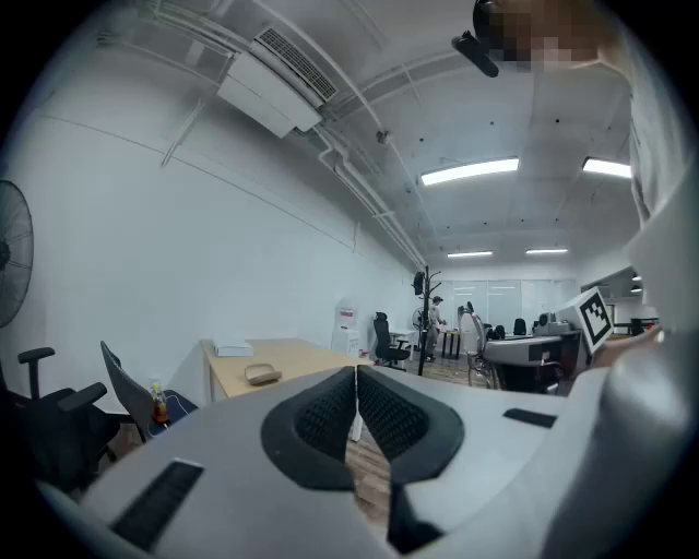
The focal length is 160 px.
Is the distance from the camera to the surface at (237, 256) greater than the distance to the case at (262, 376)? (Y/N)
Y.
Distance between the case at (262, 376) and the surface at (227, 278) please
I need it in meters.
Roughly 1.03 meters.
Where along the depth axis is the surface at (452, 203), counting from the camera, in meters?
Roughly 3.44 meters.
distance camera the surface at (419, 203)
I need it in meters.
Roughly 3.79 meters.
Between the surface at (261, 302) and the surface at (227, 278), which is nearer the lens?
The surface at (227, 278).
